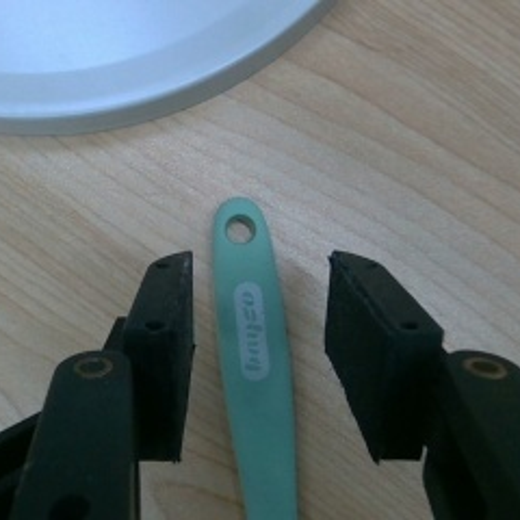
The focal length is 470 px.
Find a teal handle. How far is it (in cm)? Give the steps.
Location: (248, 287)
Opposite edges: (222, 363), (289, 355)
Span in the image = sqrt((289 - 222)**2 + (363 - 355)**2) = 67 px
Actual span ~ 1.8 cm
Depth = focal length * actual span / span in the image = 470 * 1.8 / 67 = 12.6 cm
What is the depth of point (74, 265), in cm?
13.0
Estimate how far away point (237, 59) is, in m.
0.123
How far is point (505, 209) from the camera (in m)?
0.130
